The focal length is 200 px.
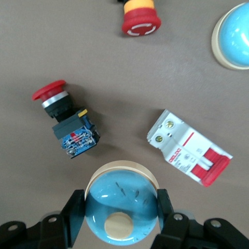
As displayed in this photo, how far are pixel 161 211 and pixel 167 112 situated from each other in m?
0.098

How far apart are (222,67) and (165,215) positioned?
17.1cm

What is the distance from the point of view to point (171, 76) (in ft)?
0.720

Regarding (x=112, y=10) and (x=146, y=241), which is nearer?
(x=112, y=10)

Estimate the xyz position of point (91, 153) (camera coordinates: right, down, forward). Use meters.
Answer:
(-0.039, 0.035, 0.243)

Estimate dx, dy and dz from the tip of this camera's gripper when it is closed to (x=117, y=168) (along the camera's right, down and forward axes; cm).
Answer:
(-0.2, -2.5, -0.1)

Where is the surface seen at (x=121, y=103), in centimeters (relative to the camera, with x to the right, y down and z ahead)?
(-0.3, -2.4, 22.9)

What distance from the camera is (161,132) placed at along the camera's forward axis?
189mm

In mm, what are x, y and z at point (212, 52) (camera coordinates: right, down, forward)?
(95, -78, 212)

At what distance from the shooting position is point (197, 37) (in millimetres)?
210

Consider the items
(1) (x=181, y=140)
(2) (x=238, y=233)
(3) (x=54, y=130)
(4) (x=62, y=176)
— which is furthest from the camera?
(4) (x=62, y=176)

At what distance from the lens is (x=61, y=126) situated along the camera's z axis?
0.209m

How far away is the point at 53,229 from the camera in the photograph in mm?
105

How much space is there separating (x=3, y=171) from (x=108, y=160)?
0.133 metres

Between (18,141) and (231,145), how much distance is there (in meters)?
0.254

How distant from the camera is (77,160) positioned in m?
0.246

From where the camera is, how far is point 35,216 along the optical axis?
0.872ft

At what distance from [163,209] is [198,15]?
0.637 feet

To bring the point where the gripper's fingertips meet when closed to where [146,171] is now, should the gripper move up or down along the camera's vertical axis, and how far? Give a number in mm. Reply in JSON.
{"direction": "up", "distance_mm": 22}

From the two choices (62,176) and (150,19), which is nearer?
(150,19)

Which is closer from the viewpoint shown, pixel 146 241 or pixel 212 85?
pixel 212 85

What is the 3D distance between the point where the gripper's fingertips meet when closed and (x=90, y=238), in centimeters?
14.5

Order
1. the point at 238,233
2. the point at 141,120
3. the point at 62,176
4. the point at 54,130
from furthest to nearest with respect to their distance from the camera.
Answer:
the point at 62,176, the point at 141,120, the point at 54,130, the point at 238,233

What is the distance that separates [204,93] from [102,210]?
0.162 meters

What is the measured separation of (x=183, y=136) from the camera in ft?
0.547

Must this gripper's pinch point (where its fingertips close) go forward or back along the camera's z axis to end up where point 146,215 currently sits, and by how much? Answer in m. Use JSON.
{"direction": "back", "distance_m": 0.023}

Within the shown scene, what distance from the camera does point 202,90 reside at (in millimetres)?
220
